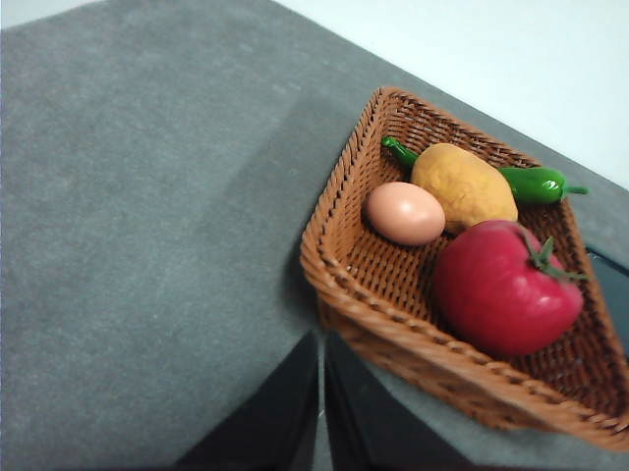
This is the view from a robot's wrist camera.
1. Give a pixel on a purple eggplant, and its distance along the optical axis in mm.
not in the image
2. Find the egg. Give the pixel, then the depth in mm.
(403, 212), 307 mm
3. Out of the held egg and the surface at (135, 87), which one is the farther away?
not in this picture
